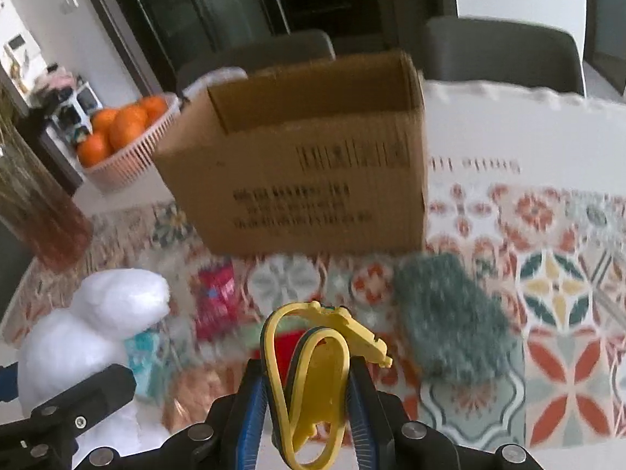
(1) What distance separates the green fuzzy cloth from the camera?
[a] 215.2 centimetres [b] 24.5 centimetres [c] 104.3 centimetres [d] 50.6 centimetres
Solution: b
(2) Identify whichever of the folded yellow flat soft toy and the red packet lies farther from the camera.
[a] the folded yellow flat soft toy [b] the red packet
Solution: b
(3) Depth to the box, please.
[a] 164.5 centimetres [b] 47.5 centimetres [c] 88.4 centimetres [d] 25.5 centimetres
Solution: d
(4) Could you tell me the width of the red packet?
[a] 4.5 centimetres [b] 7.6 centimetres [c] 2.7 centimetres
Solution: a
